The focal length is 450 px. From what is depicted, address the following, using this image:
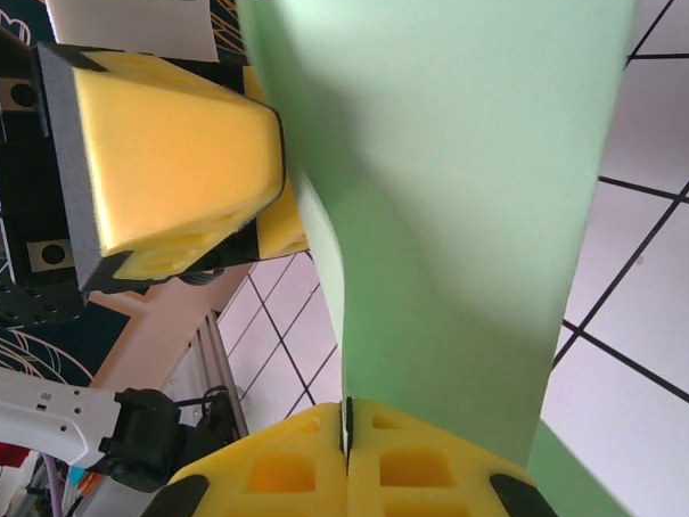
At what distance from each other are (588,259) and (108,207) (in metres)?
0.301

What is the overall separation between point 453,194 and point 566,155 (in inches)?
1.23

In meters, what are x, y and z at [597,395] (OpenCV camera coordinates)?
(0.146, 0.079, 0.259)

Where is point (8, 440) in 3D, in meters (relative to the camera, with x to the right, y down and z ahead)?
(-0.293, 0.158, 0.383)

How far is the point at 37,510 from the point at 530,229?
1429mm

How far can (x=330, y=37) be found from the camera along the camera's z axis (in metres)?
0.100

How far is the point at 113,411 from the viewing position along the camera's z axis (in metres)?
0.433

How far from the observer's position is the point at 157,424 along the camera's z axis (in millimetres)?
453

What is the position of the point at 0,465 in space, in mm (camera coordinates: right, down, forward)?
(-886, 532, 1130)

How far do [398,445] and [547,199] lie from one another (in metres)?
0.077

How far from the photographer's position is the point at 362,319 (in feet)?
0.366

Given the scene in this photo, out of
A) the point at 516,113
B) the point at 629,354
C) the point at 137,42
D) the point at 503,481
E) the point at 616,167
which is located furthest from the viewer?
the point at 616,167

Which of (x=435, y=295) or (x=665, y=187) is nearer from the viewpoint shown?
(x=435, y=295)

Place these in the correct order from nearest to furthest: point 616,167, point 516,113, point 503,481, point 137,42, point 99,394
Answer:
1. point 503,481
2. point 516,113
3. point 137,42
4. point 616,167
5. point 99,394

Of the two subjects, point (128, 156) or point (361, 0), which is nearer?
point (128, 156)

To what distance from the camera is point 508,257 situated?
119 mm

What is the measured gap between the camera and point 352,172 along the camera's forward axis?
10.7 cm

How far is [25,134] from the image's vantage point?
5.04 inches

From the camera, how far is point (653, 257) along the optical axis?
10.61 inches

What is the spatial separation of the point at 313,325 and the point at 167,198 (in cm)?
44.6

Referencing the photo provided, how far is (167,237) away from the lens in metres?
0.086

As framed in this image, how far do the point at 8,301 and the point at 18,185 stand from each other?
0.139 meters
